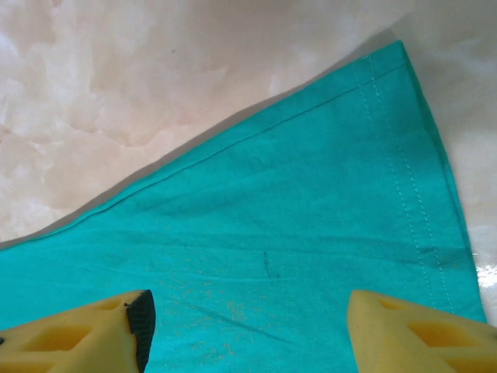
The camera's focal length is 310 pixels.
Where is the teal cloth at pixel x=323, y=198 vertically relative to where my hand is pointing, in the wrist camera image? 0.3 inches up in the wrist view.
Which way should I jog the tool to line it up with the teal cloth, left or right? Right!
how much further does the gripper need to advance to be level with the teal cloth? That'd be 2.2 inches.
